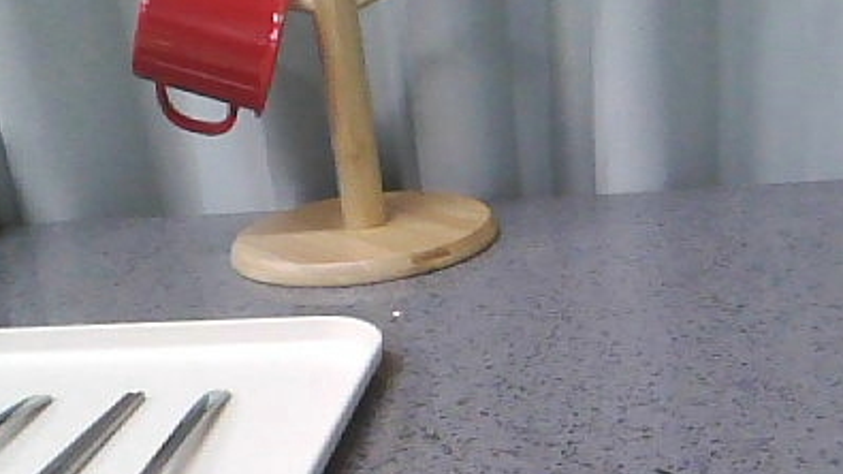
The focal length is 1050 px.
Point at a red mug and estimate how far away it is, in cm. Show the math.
Position in the image: (212, 20)
Edges: (138, 32), (273, 63)
Size in pixels = sqrt((273 - 138)^2 + (63 - 32)^2) = 139 px
Physical size ≈ 6.5 cm
Distance = focal length * physical size / size in pixels = 1050 * 6.5 / 139 = 49.1 cm
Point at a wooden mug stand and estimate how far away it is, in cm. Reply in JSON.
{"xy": [368, 235], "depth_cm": 57.8}
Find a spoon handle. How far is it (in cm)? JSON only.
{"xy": [212, 400], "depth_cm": 41.3}
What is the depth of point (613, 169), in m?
0.67
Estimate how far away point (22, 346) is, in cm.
47.3
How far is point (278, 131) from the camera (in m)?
0.68
